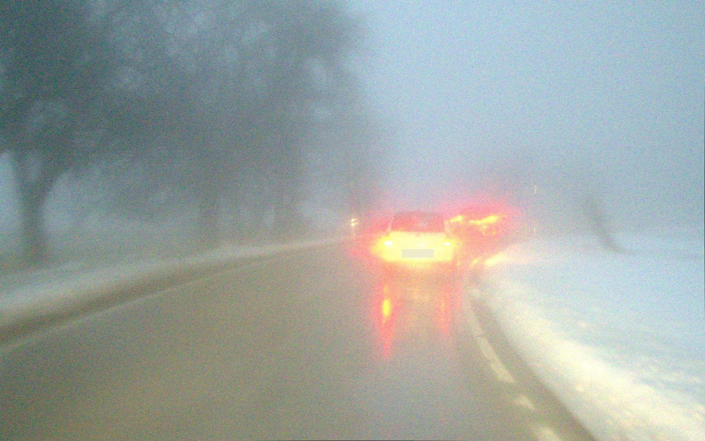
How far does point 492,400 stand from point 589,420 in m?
0.89

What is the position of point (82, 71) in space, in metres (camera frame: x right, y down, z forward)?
(-4.63, -2.47, 21.74)

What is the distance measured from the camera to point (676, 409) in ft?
29.0

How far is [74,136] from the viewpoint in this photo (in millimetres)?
20926

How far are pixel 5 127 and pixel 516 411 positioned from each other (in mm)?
15787

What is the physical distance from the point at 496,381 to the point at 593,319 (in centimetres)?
556

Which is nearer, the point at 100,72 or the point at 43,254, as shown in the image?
the point at 100,72

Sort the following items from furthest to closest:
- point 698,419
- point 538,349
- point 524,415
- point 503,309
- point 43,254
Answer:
1. point 43,254
2. point 503,309
3. point 538,349
4. point 524,415
5. point 698,419

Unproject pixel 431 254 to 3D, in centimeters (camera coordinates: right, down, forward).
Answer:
(169, 79, 2610)

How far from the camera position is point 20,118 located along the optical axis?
2076 centimetres

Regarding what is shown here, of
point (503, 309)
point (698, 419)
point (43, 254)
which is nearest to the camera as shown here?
point (698, 419)

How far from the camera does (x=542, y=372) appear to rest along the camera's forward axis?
11746mm

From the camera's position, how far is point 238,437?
8.04 m

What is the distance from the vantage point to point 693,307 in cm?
1893

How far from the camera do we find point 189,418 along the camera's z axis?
8.76 meters

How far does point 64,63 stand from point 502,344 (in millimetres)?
10581

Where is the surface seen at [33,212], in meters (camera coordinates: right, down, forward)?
(-8.07, -0.09, 32.12)

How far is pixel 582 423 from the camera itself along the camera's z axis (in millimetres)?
8883

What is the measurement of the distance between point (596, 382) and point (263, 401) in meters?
3.04

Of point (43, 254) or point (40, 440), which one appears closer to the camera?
point (40, 440)

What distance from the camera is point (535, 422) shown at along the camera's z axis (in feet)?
29.1

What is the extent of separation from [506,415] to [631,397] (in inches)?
51.3
